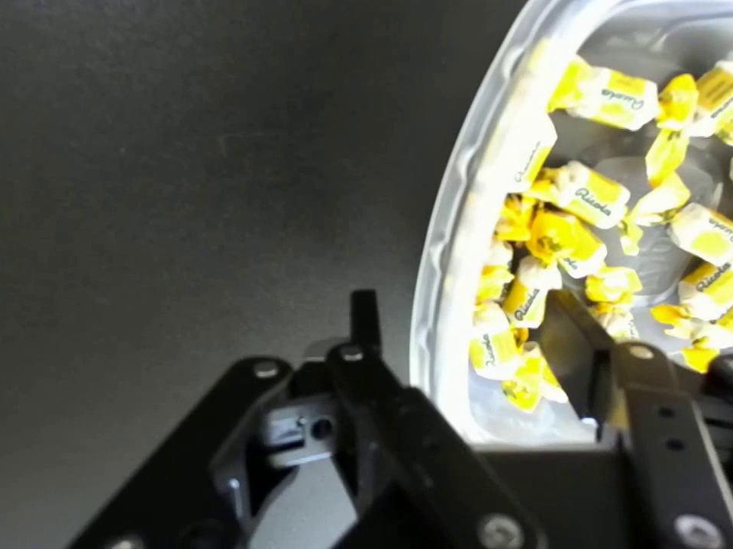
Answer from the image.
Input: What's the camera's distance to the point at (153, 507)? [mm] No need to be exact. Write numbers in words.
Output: Eighty-one millimetres
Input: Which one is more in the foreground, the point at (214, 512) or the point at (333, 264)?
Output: The point at (214, 512)
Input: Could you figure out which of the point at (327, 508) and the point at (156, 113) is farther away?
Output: The point at (327, 508)
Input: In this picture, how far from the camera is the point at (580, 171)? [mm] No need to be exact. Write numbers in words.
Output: One hundred seventy-three millimetres
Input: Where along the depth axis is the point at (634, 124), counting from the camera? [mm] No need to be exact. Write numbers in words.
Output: One hundred sixty-nine millimetres
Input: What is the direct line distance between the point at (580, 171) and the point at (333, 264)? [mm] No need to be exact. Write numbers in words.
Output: Eighty-five millimetres
